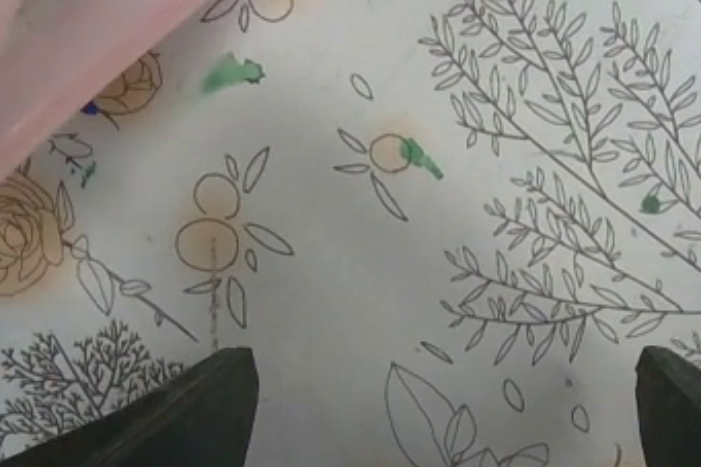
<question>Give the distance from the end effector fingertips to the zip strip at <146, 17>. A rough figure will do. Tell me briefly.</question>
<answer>The zip strip at <146, 17> is located 4 inches from the end effector's fingertips.</answer>
